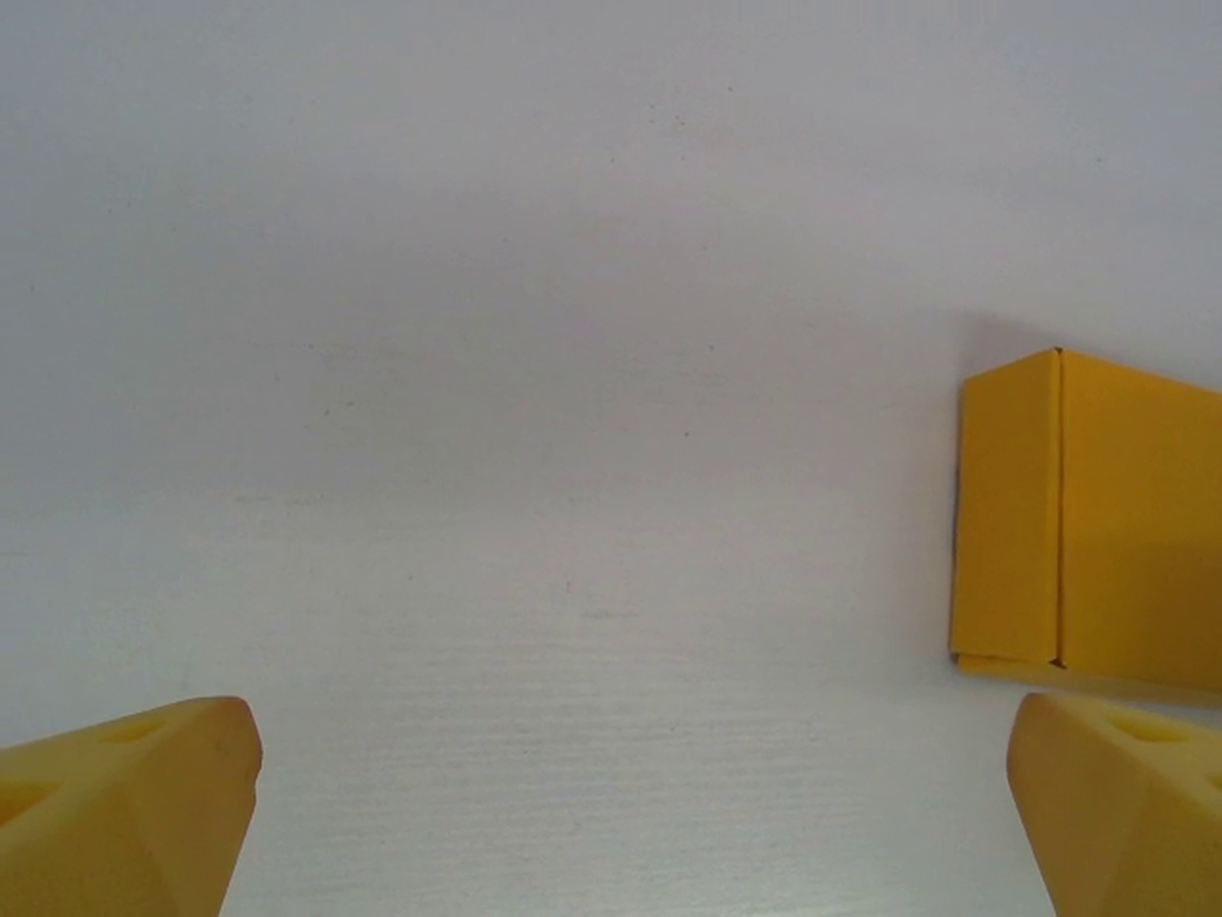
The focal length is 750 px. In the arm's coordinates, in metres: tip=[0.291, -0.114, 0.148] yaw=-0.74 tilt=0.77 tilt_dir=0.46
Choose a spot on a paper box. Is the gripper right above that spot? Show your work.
Paper box: at (1098, 547)
Going straight down, the gripper lands at: (472, 686)
Offset right in the picture ≈ 0.179 m
Offset up in the picture ≈ 0.039 m
Picture right, in the arm's axes = (cos(yaw), sin(yaw)) = (cos(-0.74), sin(-0.74)) = (0.738, -0.674)
Picture up, in the arm's axes = (-sin(yaw), cos(yaw)) = (0.674, 0.738)
Move = offset right × picture right + offset up × picture up = 0.179 × (0.738, -0.674) + 0.039 × (0.674, 0.738) = (0.158, -0.092) m
New position = tip + move = (0.291, -0.114) + (0.158, -0.092) = (0.449, -0.206) m
Distance to move = √(0.158² + (-0.092)²) = 0.183 m
Lined up (within 0.02 m)? 0.183 ≥ 0.02, so no
